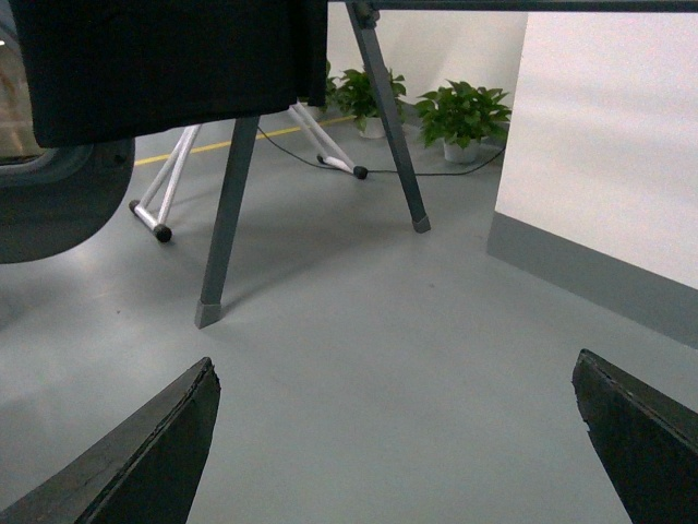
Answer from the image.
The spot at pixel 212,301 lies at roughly 37.6 inches from the camera.
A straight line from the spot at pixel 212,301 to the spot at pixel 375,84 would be 25.0 inches long.
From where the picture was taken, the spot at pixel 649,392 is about 3.2 inches away.
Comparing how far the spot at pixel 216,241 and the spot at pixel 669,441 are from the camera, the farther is the spot at pixel 216,241.
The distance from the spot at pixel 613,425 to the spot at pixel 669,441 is 0.5 inches.
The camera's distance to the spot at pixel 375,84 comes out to 40.7 inches.
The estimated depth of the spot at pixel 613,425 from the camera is 3.4 inches.
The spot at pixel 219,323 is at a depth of 37.9 inches.
